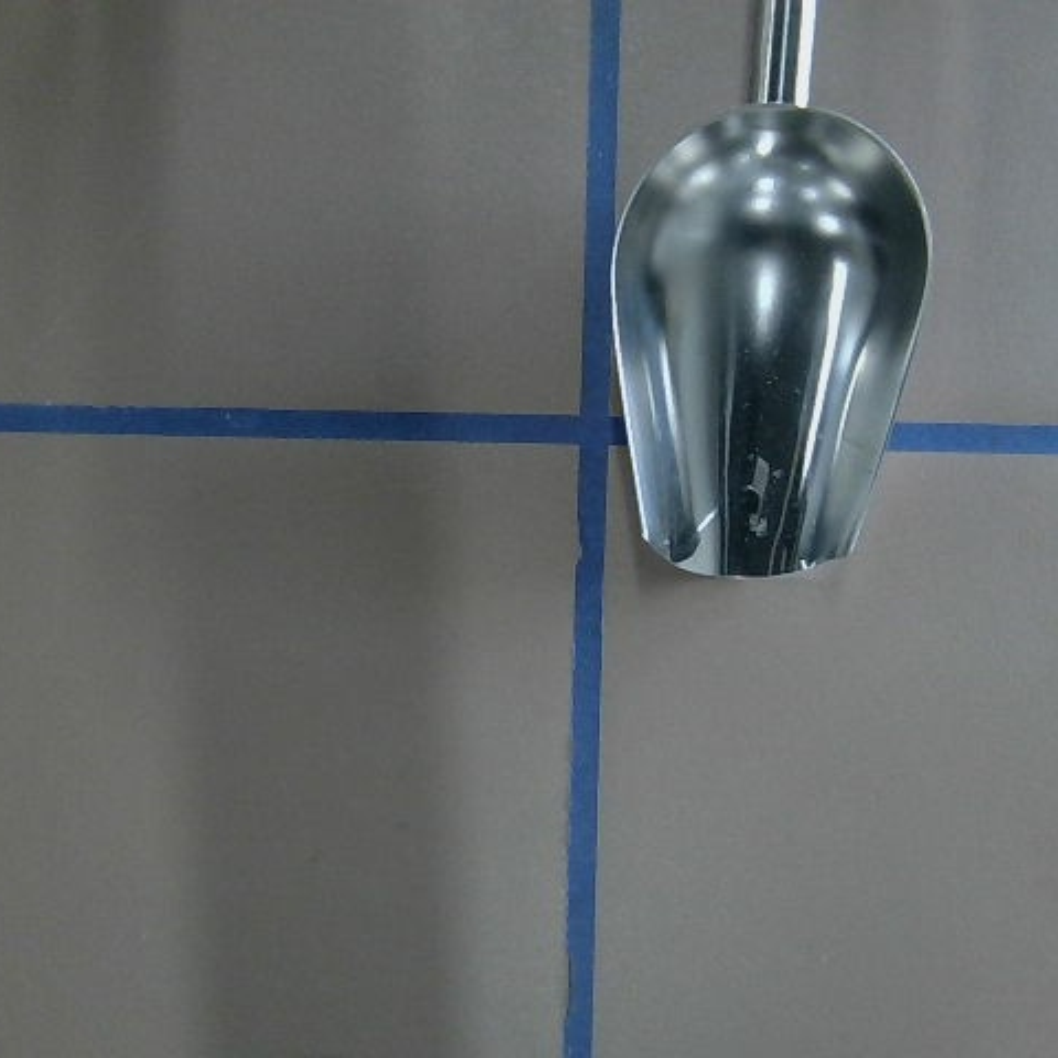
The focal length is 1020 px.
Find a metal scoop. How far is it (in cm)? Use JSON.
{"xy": [772, 366], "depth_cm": 32.1}
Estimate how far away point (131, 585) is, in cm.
35.2
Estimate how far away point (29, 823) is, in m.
0.35
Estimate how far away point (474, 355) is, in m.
0.35
